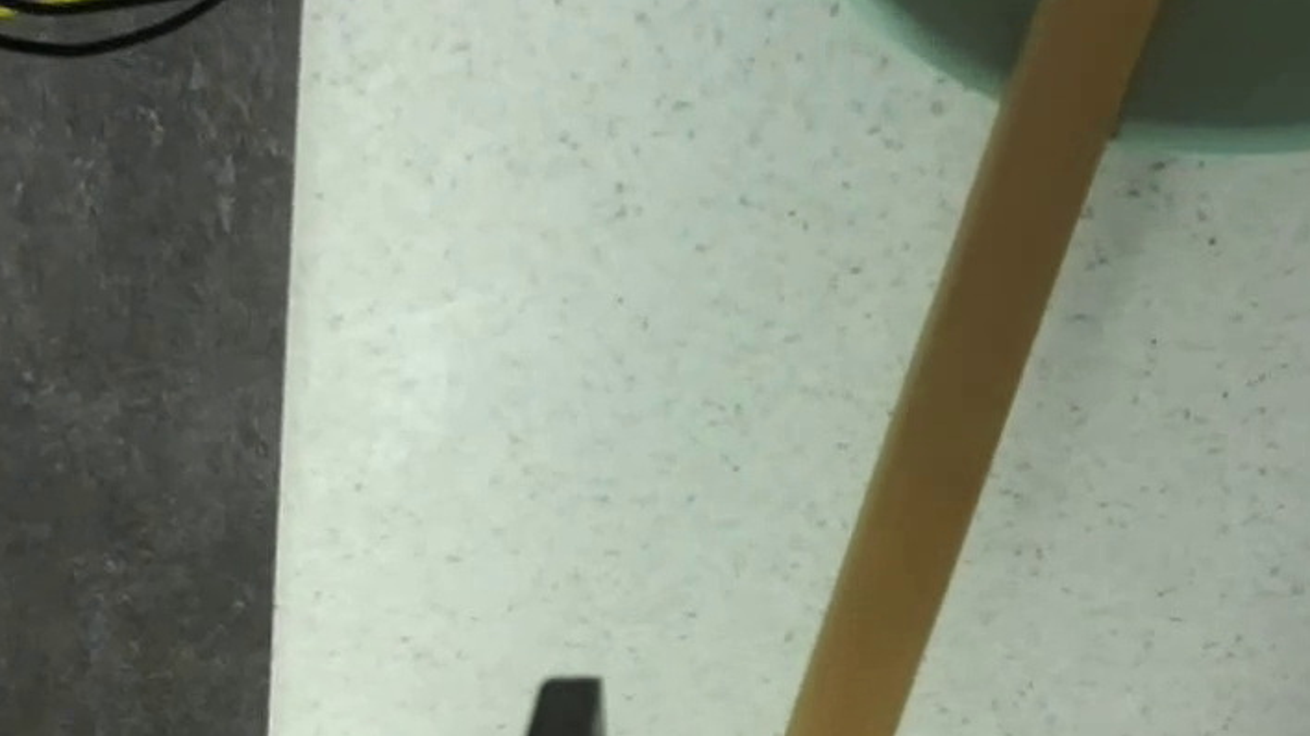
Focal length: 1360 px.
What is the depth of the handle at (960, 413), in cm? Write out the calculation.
Physical span ≈ 1.5 cm
Edge pixels: (900, 391), (1004, 429)
Span in the image = √((1004 - 900)² + (429 - 391)²) = 111 px
Depth = focal length · physical span / span in the image = 1360 · 1.5 / 111 = 18.4 cm
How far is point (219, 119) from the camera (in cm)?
119.2
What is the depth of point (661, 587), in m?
0.35
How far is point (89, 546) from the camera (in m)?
1.49
